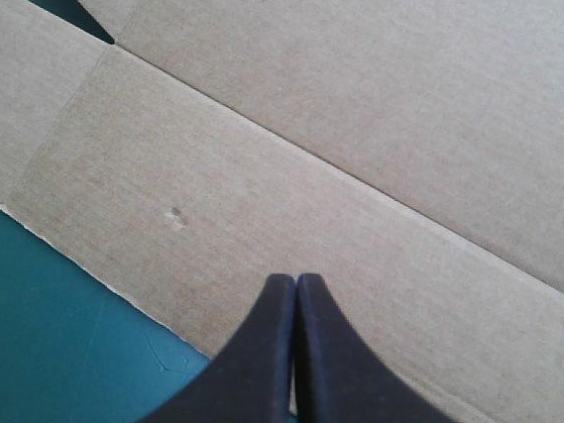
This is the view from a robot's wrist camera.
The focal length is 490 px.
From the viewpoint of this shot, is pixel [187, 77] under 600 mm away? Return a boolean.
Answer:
True
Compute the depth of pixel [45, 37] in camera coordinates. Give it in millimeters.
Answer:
267
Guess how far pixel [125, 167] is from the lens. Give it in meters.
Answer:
0.248
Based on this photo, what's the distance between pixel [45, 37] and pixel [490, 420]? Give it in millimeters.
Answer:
285
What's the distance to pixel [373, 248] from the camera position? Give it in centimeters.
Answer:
22.8
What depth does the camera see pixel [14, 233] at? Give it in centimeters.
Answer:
24.5
